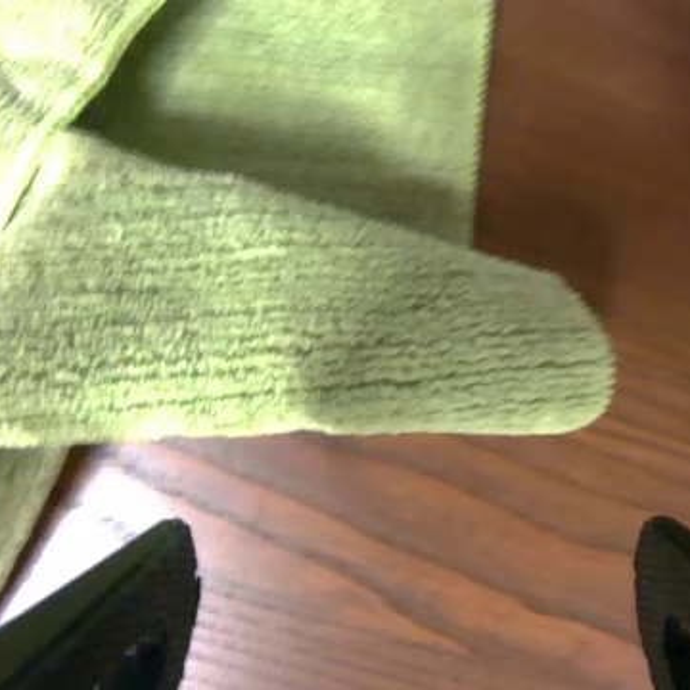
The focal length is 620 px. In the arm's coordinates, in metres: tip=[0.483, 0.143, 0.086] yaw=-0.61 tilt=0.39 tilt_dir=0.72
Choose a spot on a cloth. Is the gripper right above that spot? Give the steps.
Cloth: pixel (137, 217)
Going straight down, the gripper lands at: (376, 440)
Gap right in the picture ≈ -0.057 m
Gap up in the picture ≈ 0.060 m
Picture right, in the arm's axes = (cos(yaw), sin(yaw)) = (cos(-0.61), sin(-0.61)) = (0.820, -0.573)
Picture up, in the arm's axes = (-sin(yaw), cos(yaw)) = (0.573, 0.820)
Move = gap right · picture right + gap up · picture up = -0.057 · (0.820, -0.573) + 0.060 · (0.573, 0.820) = (-0.012, 0.082) m
New position = tip + move = (0.483, 0.143) + (-0.012, 0.082) = (0.471, 0.225) m
Length of the move = √((-0.012)² + 0.082²) = 0.083 m
Lined up (within 0.02 m)? 0.083 ≥ 0.02, so no
